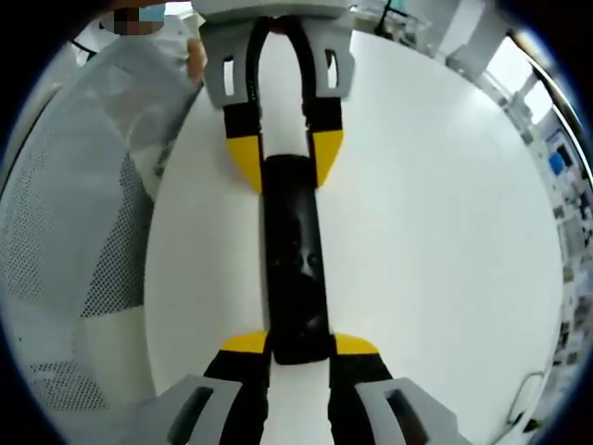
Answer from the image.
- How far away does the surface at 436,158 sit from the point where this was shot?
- 17.6 cm
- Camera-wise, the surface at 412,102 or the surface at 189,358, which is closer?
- The surface at 189,358
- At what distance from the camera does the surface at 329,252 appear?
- 13.9 cm
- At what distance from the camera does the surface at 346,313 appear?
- 12.8 cm
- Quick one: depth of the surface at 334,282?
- 13.4 cm
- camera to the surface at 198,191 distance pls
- 14.6 cm
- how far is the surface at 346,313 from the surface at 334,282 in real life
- 2.4 cm
